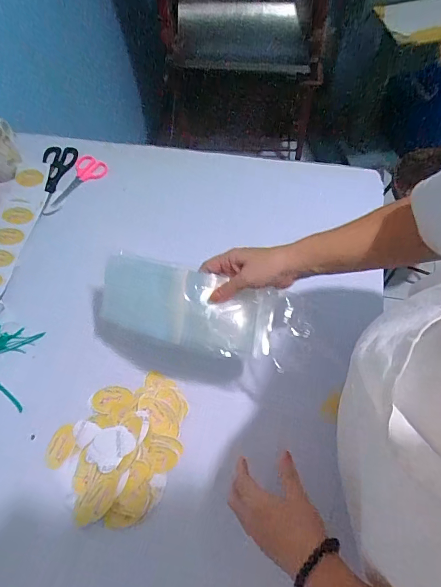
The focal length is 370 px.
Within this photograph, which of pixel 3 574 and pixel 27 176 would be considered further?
pixel 27 176

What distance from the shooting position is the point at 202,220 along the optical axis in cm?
93.0

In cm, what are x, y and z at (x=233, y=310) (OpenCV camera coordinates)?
(1.8, 2.2, 49.5)

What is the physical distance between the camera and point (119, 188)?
2.686 ft

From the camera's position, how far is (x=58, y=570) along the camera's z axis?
506 millimetres

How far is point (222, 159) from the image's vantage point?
2.728 feet

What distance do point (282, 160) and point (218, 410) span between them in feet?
1.753

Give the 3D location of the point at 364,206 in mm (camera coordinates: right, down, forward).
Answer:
(353, -214, 903)

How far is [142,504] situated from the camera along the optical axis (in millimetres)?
535

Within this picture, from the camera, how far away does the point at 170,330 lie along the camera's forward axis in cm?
50.5

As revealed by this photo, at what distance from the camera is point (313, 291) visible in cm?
47.7

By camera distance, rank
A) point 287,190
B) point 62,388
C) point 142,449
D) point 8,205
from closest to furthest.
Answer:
point 142,449, point 62,388, point 8,205, point 287,190

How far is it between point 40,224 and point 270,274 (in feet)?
1.756

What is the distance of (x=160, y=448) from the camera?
1.852 ft

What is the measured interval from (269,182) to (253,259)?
440 mm

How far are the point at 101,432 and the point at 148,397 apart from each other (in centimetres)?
8.4

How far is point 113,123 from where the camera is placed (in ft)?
2.556

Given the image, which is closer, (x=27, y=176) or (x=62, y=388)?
(x=62, y=388)

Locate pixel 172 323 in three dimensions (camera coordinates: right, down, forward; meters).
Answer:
(-0.064, 0.039, 0.503)

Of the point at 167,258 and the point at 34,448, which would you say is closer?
the point at 34,448

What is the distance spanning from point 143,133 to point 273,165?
285 mm

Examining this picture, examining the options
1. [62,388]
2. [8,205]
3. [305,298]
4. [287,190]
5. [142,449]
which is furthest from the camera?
[287,190]

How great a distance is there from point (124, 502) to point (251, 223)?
0.683m
